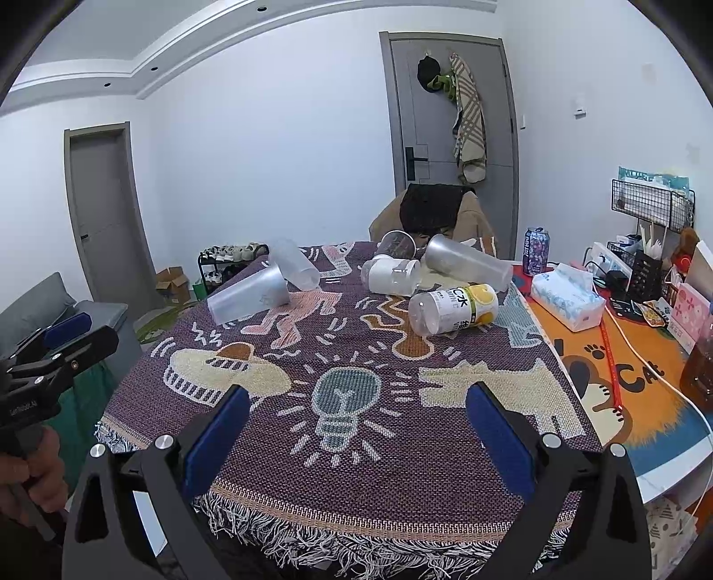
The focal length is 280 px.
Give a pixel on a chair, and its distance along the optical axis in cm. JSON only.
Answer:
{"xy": [435, 214], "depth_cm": 109.1}

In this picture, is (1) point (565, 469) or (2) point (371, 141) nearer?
(1) point (565, 469)

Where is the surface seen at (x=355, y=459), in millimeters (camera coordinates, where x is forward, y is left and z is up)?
(233, 1, -147)

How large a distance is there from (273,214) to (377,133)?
3.319ft

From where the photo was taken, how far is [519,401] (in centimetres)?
26.1

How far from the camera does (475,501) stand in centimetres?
17.4

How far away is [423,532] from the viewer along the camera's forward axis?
157mm

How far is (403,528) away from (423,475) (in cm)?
5.6

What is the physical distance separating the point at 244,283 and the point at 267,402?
264 mm

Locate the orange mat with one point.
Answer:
(642, 393)

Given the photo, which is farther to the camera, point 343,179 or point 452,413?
point 343,179

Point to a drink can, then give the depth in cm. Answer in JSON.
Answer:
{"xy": [537, 250], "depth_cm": 53.1}

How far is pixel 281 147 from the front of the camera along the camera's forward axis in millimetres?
1754

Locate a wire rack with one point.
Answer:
(653, 203)

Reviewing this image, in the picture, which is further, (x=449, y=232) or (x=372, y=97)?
(x=372, y=97)

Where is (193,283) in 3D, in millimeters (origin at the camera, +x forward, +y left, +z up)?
(2467, 1686, 227)

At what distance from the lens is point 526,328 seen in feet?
1.24

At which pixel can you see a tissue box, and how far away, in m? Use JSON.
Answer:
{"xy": [568, 301], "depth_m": 0.363}

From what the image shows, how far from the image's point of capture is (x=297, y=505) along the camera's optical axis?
0.623ft

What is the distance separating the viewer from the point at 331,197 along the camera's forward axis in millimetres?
1901

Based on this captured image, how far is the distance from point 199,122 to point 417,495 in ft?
8.80

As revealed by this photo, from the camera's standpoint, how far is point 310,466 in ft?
0.75
